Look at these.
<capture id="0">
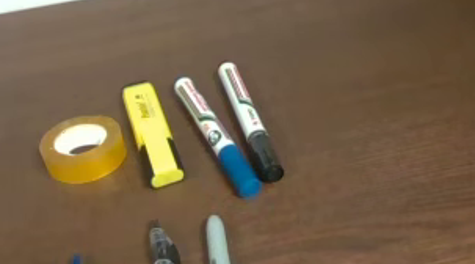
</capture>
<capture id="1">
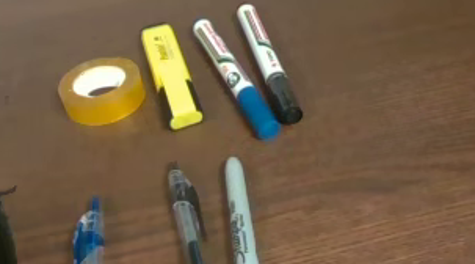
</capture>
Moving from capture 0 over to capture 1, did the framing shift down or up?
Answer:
down
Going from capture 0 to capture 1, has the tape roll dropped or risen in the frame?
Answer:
risen
